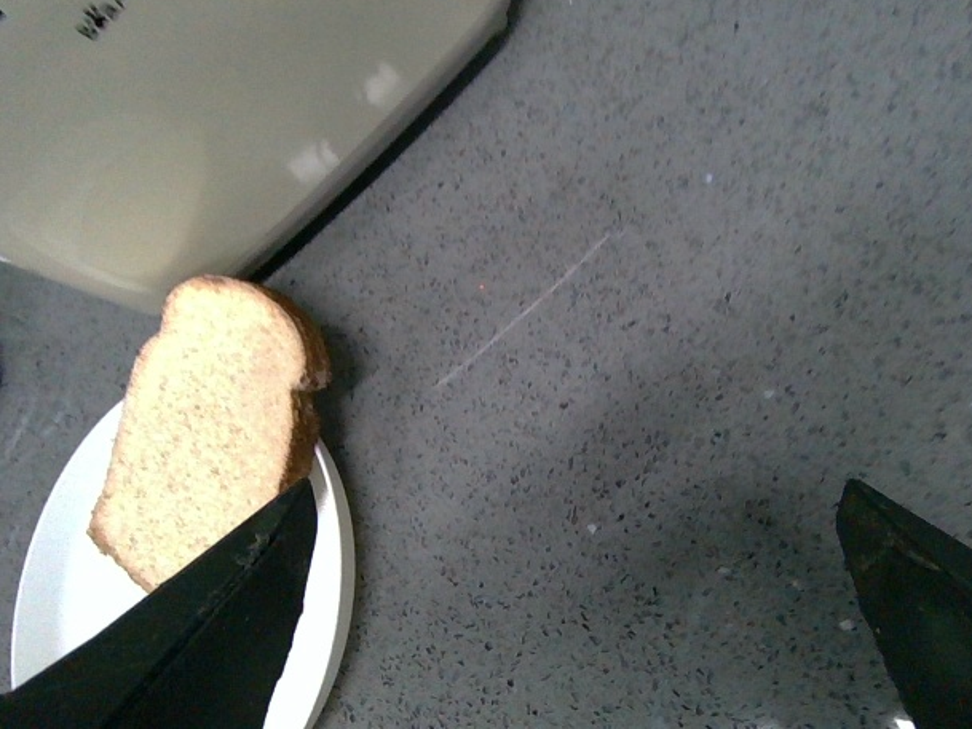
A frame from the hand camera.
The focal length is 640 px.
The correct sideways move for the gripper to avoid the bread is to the right.
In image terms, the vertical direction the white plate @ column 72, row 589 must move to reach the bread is up.
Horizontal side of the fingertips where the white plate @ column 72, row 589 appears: left
